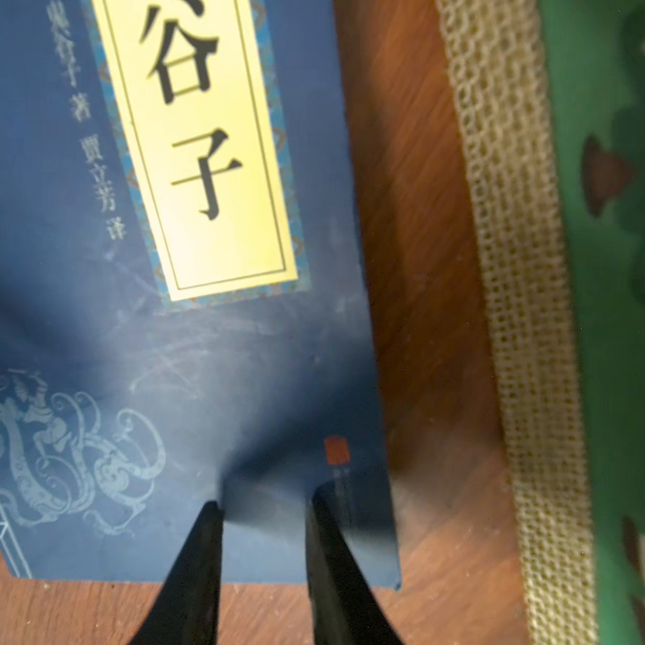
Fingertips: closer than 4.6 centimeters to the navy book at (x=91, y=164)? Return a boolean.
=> false
